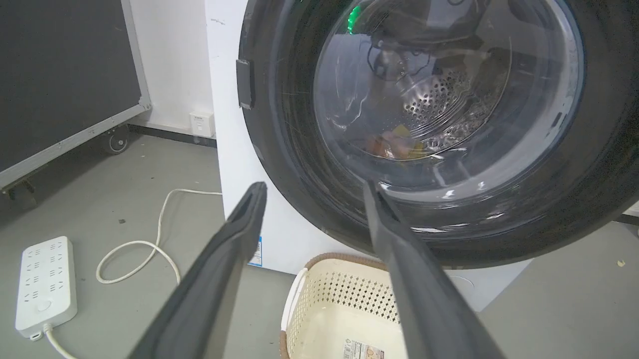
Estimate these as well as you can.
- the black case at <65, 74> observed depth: 67.3 centimeters.
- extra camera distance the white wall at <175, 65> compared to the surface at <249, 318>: 39.7 centimeters.
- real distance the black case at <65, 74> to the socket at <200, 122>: 43.5 centimeters.
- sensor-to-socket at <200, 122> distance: 102.5 centimeters.
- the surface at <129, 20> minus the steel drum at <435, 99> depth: 46.9 centimeters.
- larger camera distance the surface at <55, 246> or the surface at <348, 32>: The surface at <55, 246>.
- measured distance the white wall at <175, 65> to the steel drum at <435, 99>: 95.9 centimeters.
